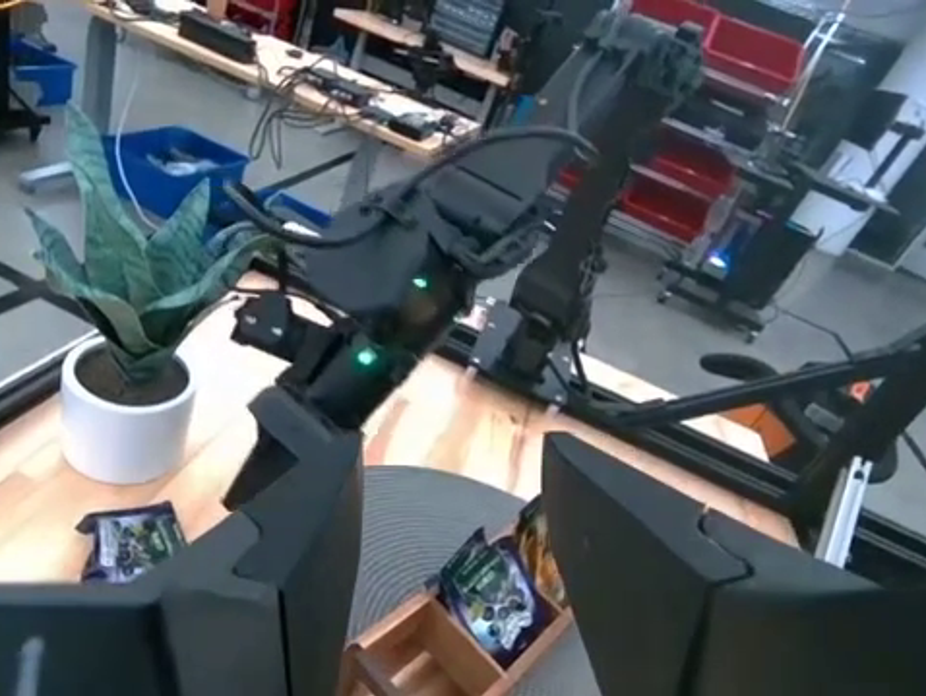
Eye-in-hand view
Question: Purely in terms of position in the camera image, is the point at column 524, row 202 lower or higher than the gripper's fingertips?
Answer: The point at column 524, row 202 is higher in the camera image.

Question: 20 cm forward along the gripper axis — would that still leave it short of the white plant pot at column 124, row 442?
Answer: yes

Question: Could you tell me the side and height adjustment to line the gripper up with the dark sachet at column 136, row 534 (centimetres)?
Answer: Shift it 19.5 cm left and 21.2 cm down.

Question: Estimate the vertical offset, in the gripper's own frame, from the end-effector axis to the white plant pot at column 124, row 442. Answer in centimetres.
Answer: Move 15.6 cm down.

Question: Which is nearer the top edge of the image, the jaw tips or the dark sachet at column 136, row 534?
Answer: The jaw tips are closer to the top edge than the dark sachet at column 136, row 534.

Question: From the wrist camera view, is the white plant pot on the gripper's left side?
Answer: yes

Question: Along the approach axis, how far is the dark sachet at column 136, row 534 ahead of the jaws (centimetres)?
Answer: The dark sachet at column 136, row 534 is 27.1 cm ahead.

